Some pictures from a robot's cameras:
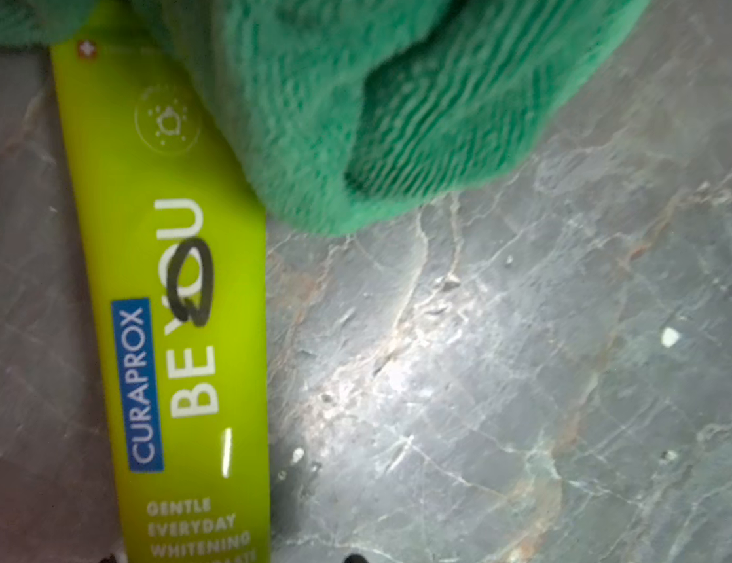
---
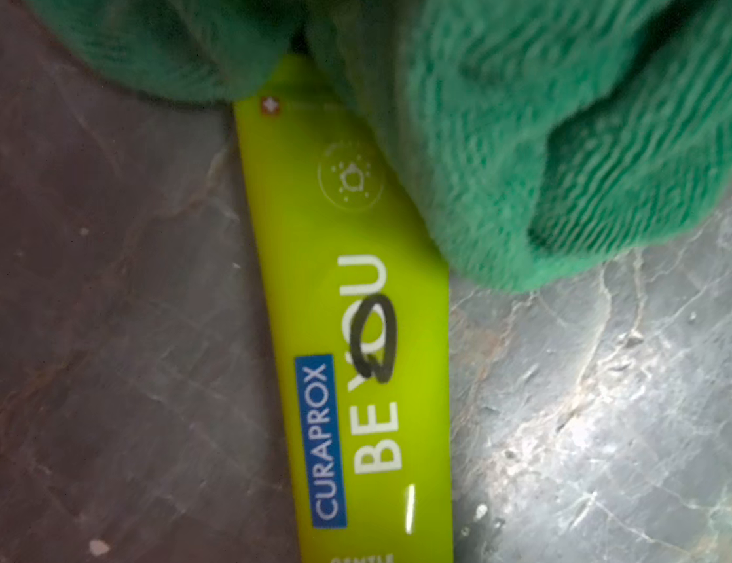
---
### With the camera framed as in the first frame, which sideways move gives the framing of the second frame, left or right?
left

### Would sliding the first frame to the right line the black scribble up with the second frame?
yes

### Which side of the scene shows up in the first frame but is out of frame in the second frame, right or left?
right

